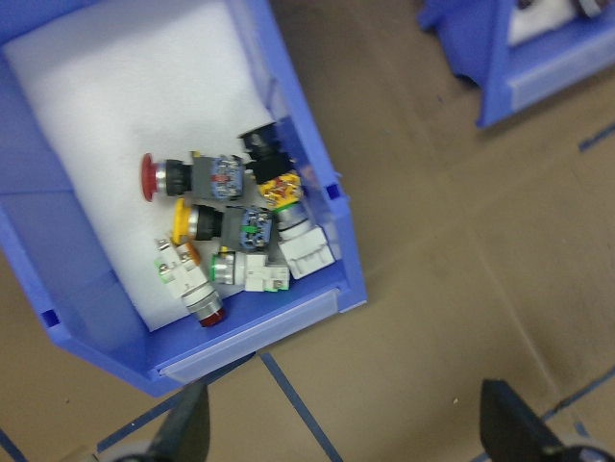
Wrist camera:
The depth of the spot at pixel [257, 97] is 15.0in.
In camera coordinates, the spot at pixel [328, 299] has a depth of 14.1in.
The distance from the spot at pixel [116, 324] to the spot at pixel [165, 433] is 10.1in.
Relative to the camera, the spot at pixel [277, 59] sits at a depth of 10.6in.
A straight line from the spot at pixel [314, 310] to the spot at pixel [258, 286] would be 1.9in long.
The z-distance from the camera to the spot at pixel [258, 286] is 14.1in.
